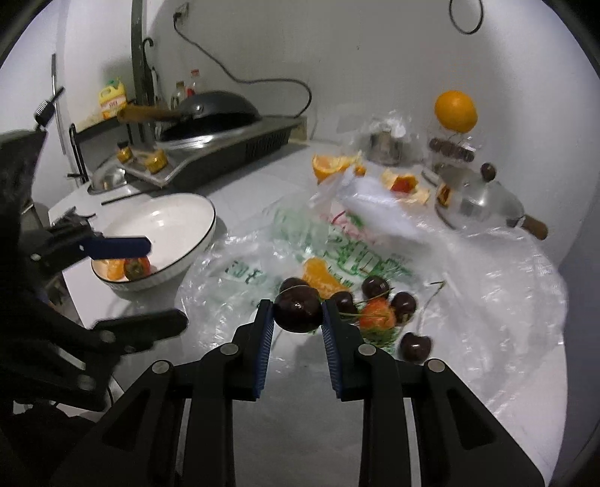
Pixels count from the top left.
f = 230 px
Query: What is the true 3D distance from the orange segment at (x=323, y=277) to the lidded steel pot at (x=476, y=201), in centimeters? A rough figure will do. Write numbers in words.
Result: Twenty-five centimetres.
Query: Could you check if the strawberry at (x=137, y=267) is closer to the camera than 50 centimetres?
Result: Yes.
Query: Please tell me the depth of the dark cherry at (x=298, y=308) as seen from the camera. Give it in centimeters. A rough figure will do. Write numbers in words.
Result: Eleven centimetres.
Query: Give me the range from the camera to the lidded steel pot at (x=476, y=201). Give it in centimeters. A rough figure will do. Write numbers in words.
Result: Twenty-five centimetres.
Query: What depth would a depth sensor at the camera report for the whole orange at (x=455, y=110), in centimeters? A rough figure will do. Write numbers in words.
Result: Thirty centimetres.
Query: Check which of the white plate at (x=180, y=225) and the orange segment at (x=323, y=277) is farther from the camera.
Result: The white plate.
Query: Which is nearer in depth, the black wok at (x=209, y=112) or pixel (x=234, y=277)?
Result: Pixel (x=234, y=277).
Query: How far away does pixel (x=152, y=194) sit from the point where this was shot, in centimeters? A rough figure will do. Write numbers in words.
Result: Forty-one centimetres.
